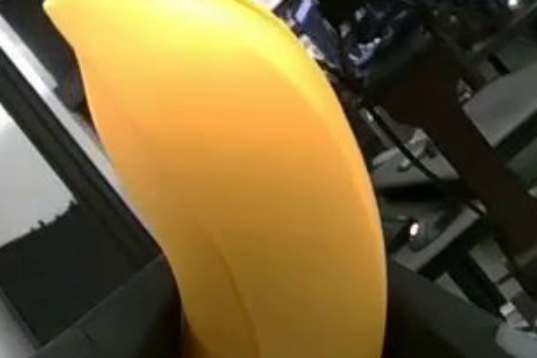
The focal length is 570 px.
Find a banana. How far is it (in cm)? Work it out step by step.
Location: (239, 230)
Opposite edges: (151, 229), (368, 172)
Span in the image = sqrt((368 - 151)^2 + (229 - 172)^2) = 224 px
Physical span: about 3.2 cm
Depth = focal length * physical span / span in the image = 570 * 3.2 / 224 = 8.1 cm
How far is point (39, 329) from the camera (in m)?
2.961
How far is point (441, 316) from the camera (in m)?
0.076
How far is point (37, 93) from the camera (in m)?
0.690
